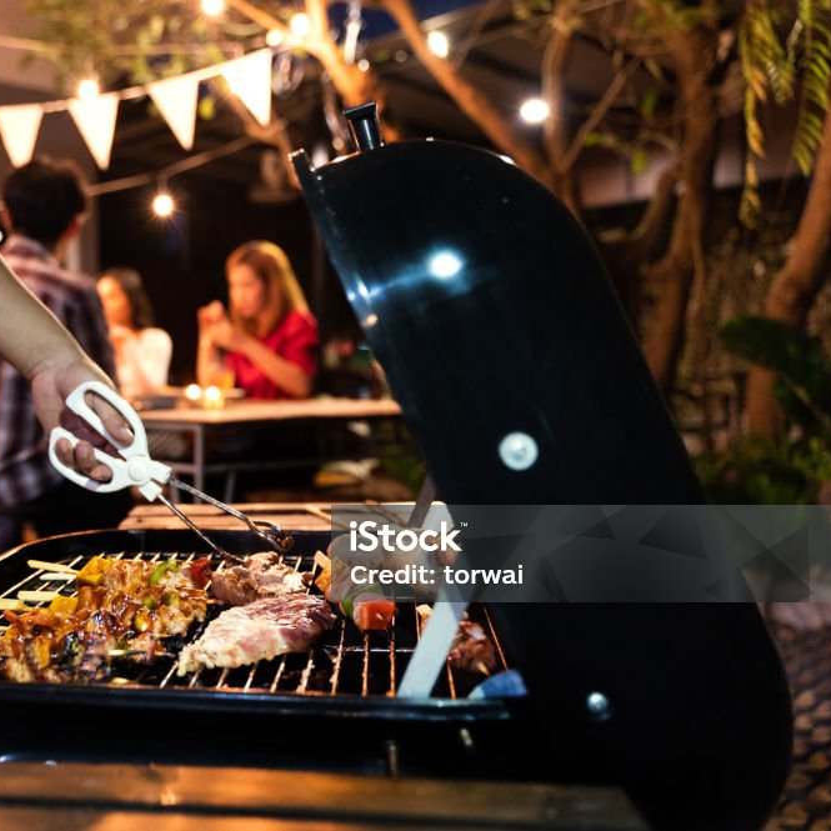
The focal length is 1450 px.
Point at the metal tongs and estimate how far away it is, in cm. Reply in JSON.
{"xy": [145, 469], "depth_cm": 120.1}
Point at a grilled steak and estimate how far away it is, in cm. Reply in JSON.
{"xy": [259, 632], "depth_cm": 114.0}
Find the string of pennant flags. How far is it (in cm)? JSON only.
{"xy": [99, 113], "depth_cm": 411.6}
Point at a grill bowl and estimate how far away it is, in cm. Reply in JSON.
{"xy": [176, 705], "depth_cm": 96.0}
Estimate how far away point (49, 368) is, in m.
1.24
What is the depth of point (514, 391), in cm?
89.1
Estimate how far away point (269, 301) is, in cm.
444.5
